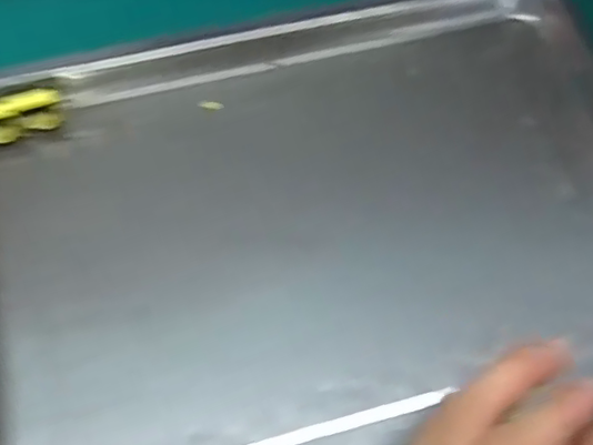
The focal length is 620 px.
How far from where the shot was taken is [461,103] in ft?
1.281

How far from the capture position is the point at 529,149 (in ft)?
1.221

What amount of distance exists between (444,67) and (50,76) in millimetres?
245

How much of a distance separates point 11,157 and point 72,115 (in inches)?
1.71

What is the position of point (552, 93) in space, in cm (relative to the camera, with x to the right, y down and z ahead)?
(15.8, -7.6, 38.1)

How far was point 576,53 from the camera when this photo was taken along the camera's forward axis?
387 mm

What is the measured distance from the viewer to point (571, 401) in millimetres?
195

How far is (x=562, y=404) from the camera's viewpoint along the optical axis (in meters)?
0.195

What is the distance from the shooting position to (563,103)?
37.7 centimetres

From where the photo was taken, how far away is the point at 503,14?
1.354ft

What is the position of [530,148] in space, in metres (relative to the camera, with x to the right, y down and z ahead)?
(0.142, -0.043, 0.373)

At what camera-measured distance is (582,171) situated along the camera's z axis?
35.9cm

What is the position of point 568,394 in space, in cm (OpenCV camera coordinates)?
(9.2, 5.9, 19.9)

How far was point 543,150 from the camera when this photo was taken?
370 mm
